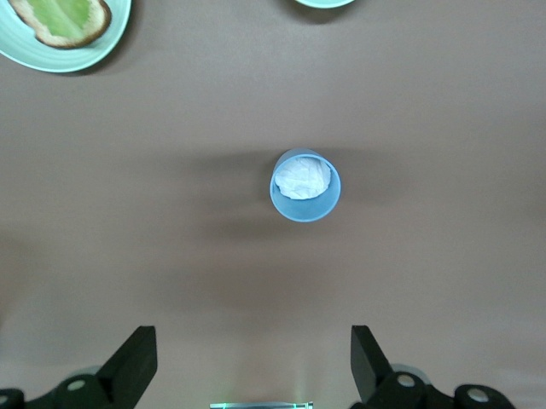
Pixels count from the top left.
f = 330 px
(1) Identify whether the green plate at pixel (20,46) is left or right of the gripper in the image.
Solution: Left
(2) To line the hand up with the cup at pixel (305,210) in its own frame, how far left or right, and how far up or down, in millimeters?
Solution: 47 mm right, 37 mm up
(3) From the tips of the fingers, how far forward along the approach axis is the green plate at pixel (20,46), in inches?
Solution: 9.7 in
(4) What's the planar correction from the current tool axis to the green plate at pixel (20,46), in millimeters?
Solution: 293 mm left, 234 mm up
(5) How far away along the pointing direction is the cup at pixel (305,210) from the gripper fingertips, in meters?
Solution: 0.250 m
